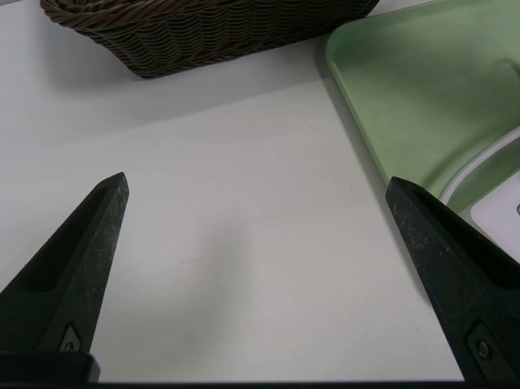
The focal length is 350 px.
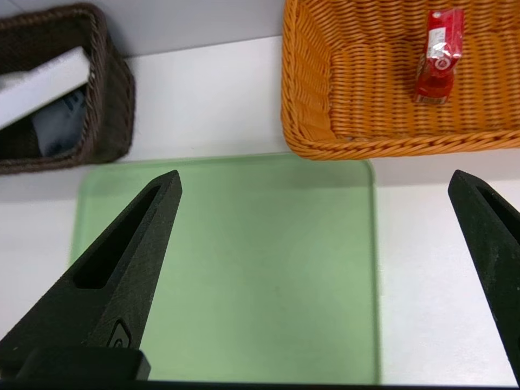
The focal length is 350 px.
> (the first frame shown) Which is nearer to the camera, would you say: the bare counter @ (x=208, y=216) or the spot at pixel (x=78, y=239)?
The spot at pixel (x=78, y=239) is in front.
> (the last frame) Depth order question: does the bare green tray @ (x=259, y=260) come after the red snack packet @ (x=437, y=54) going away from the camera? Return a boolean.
true
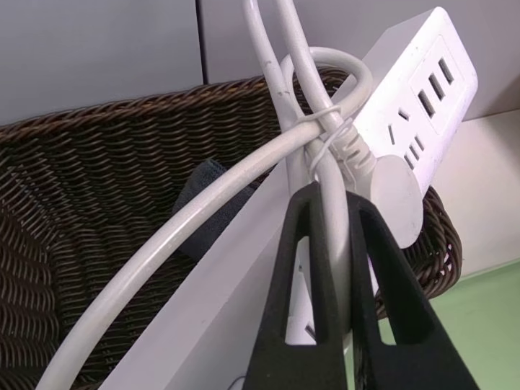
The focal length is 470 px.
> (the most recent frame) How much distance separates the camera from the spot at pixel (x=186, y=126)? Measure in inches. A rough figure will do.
About 14 inches.
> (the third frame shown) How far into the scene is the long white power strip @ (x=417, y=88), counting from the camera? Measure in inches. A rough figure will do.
Somewhere near 9 inches.
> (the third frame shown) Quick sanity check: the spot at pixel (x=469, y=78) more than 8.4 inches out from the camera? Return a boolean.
true
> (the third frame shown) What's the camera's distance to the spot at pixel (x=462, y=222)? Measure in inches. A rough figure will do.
The camera is 16 inches from the spot at pixel (x=462, y=222).
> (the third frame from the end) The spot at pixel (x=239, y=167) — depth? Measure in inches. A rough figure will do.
It's roughly 11 inches from the lens.
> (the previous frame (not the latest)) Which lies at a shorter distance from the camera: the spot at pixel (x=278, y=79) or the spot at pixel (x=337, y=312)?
The spot at pixel (x=337, y=312), by the look of it.
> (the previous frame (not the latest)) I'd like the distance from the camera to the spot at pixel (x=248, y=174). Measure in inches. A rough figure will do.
Looks like 17 inches.
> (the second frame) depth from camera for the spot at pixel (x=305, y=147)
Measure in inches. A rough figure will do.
13 inches, roughly.
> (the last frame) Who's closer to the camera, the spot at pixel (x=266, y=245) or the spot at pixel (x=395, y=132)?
That would be the spot at pixel (x=266, y=245).
